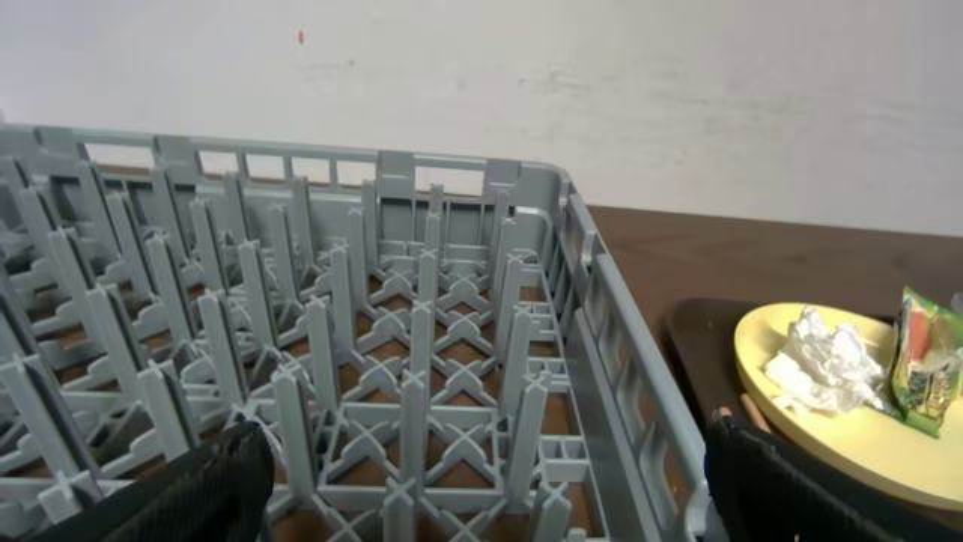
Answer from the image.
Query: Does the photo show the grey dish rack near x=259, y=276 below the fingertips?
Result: no
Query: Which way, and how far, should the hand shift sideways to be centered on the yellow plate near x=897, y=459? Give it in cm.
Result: 26.1 centimetres to the right
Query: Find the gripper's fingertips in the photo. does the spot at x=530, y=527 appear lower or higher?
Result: lower
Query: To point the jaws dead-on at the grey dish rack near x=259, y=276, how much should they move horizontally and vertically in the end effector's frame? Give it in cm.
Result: 13.8 centimetres to the left and 6.1 centimetres down
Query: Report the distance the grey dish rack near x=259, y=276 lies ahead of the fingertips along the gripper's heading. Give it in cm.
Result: 19.6 centimetres
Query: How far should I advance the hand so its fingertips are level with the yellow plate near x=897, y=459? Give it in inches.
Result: 6.0 inches
